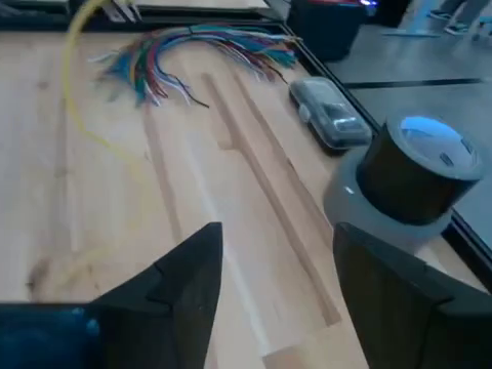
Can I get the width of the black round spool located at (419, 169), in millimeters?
111 millimeters
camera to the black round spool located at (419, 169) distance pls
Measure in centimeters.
29.4 centimeters
